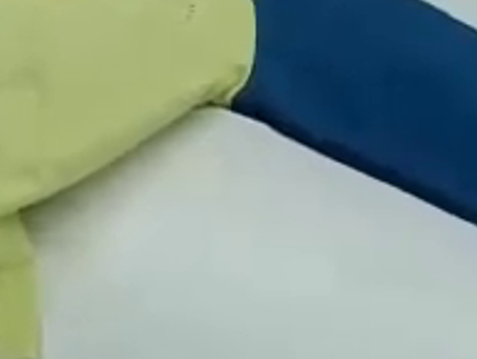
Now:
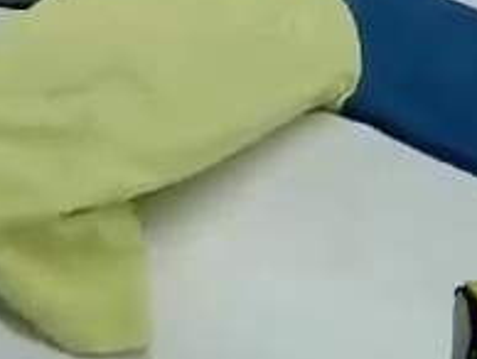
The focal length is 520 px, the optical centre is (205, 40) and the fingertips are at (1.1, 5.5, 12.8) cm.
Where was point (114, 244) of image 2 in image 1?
out of view
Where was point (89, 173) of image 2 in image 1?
out of view
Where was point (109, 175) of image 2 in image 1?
out of view
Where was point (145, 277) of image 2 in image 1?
[34, 287]
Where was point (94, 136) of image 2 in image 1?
out of view
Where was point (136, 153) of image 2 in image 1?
[23, 164]
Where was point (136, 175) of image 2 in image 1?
[21, 188]
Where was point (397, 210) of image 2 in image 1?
[281, 212]
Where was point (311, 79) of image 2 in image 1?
[203, 71]
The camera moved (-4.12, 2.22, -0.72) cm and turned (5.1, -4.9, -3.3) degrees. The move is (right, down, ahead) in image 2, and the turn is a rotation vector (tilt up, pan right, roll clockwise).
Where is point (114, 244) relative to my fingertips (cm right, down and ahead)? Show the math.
Same point in image 1: out of view, so can't triangulate
Depth ≈ 22.4 cm
Right of the camera ≈ -4.2 cm
Down from the camera ≈ 9.4 cm
From the fingertips = (right, down, depth) - fingertips = (-4.2, 9.4, 22.4) - (1.1, 5.5, 12.8) = (-5.3, 3.9, 9.6) cm
Between the fingers? no
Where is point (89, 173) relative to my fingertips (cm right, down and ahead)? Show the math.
Same point in image 1: out of view, so can't triangulate
Depth ≈ 24.4 cm
Right of the camera ≈ -5.7 cm
Down from the camera ≈ 6.5 cm
From the fingertips = (right, down, depth) - fingertips = (-5.7, 6.5, 24.4) - (1.1, 5.5, 12.8) = (-6.8, 1.0, 11.6) cm
Between the fingers? no
